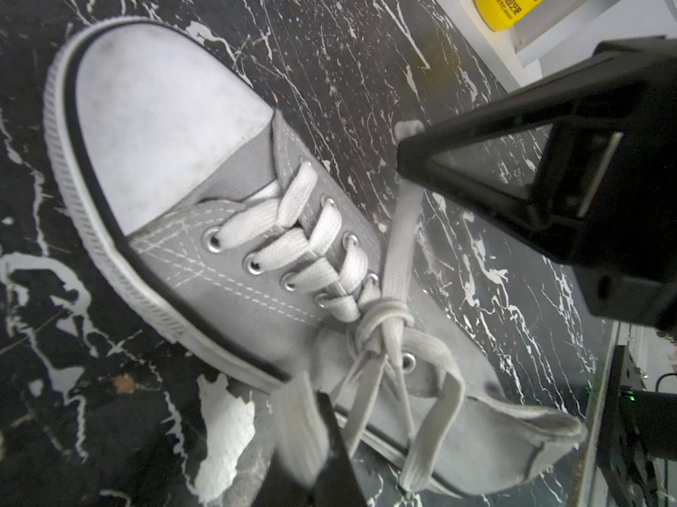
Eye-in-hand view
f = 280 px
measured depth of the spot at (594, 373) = 0.360 m
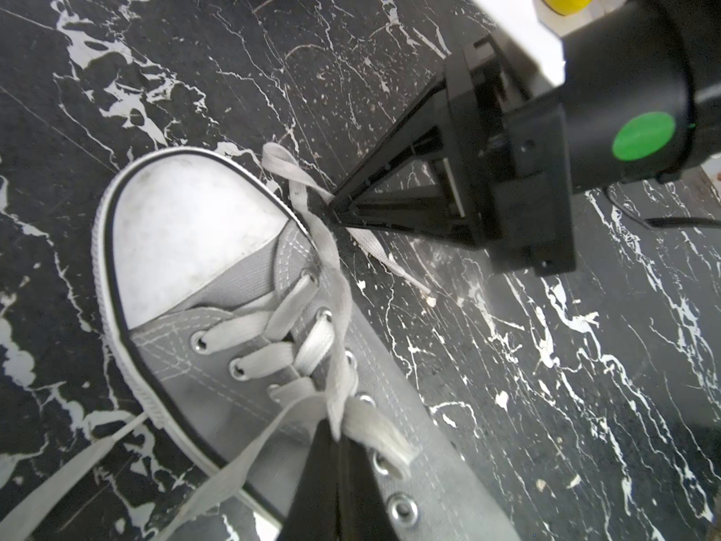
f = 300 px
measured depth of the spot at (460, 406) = 0.185 m
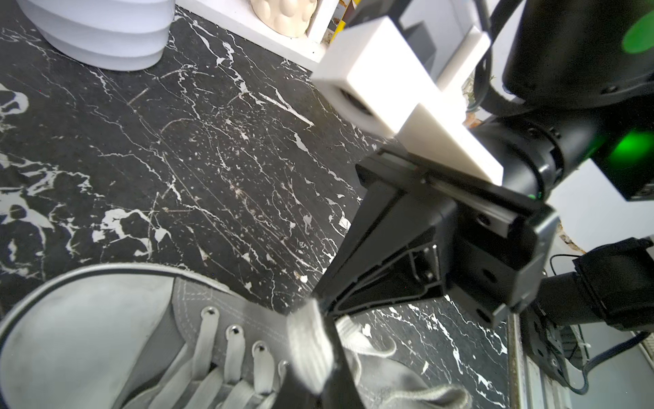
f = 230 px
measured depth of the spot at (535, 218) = 0.088 m
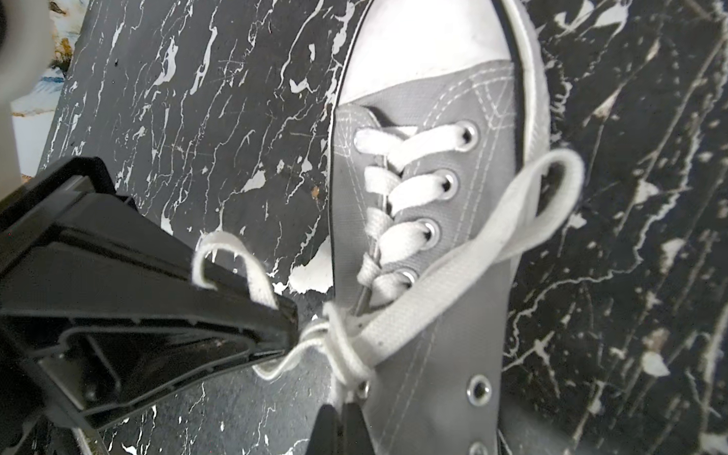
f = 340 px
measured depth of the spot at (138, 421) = 0.247 m
